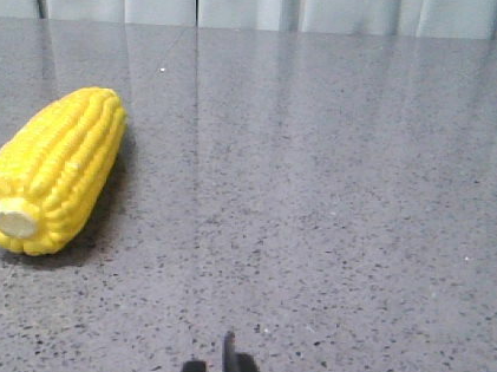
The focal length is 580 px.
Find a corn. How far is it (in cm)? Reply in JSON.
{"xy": [38, 189], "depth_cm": 24.7}
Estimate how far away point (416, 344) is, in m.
0.226
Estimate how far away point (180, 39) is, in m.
0.660
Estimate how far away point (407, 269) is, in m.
0.271
